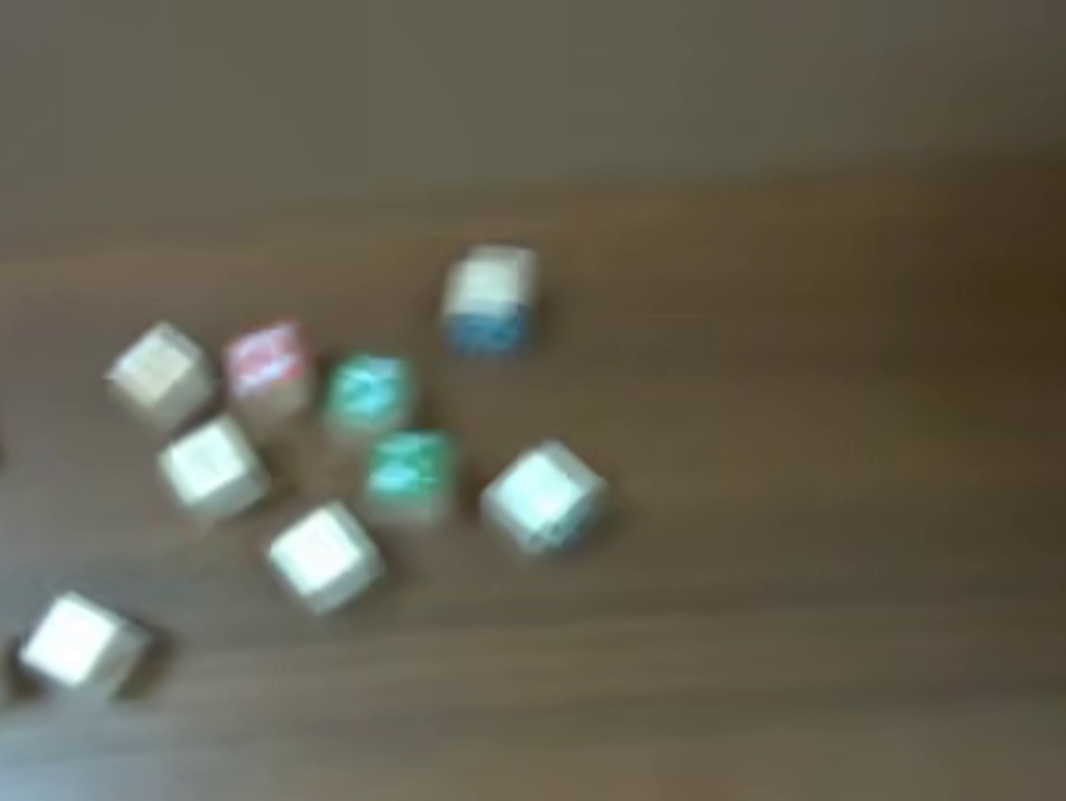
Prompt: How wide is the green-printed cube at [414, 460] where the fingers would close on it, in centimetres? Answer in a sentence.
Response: The green-printed cube at [414, 460] has a width of 4.0 cm.

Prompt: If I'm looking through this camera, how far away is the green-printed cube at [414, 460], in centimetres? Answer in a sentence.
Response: The camera sees the green-printed cube at [414, 460] at a depth of 44.1 cm.

